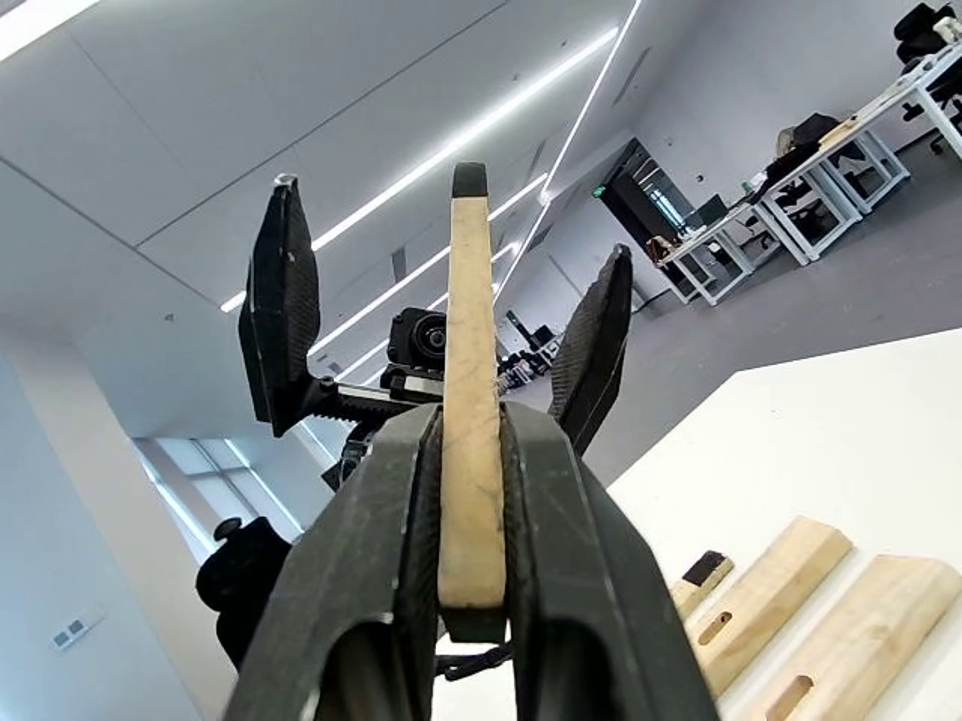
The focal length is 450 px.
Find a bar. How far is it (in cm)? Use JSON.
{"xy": [468, 331], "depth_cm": 10.5}
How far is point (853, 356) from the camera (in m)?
0.521
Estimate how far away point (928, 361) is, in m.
0.422
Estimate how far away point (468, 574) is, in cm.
7.4
